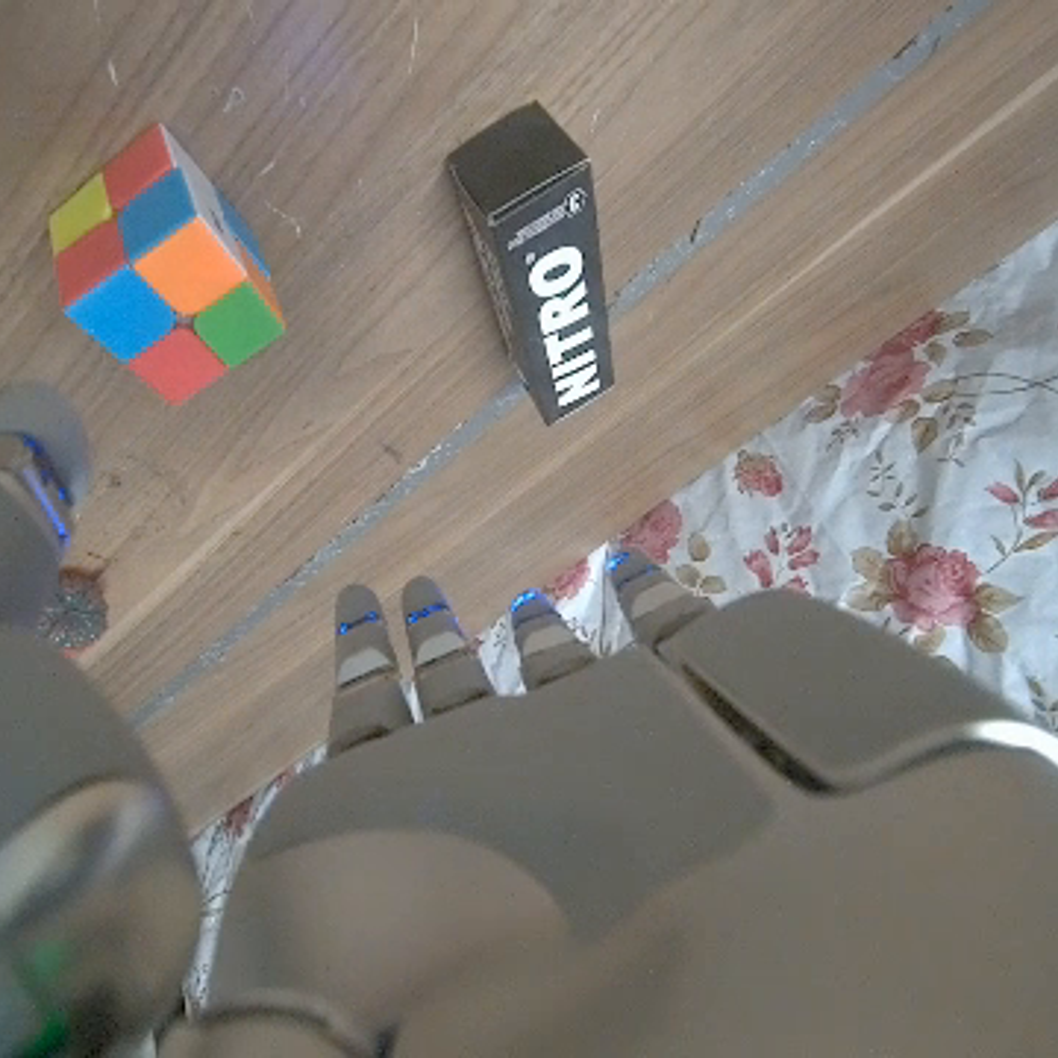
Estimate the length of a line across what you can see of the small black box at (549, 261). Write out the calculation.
Real size: about 12.9 cm
Edge pixels: (502, 118), (595, 397)
Size in pixels = sqrt((595 - 502)^2 + (397 - 118)^2) = 294 px
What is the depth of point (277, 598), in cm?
46.1
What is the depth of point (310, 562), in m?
0.44
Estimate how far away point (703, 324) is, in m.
0.41
